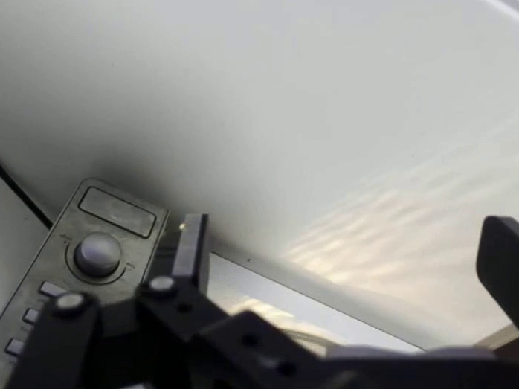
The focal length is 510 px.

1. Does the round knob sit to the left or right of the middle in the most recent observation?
left
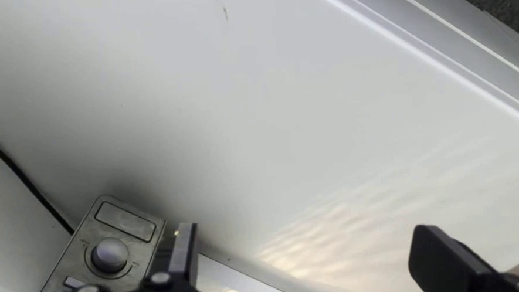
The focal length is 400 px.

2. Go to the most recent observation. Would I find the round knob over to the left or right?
left
